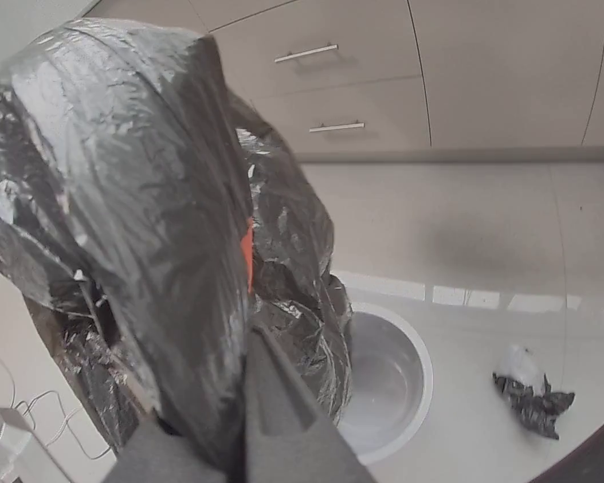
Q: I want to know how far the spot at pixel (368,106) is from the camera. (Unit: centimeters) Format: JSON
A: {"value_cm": 66.3}
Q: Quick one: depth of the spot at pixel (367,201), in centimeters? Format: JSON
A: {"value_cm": 86.4}
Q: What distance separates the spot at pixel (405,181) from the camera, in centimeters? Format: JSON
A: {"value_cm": 84.9}
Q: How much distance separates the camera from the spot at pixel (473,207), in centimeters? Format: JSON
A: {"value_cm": 73.9}
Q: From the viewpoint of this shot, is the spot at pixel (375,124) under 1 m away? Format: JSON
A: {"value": true}
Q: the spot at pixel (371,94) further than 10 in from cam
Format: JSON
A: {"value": true}
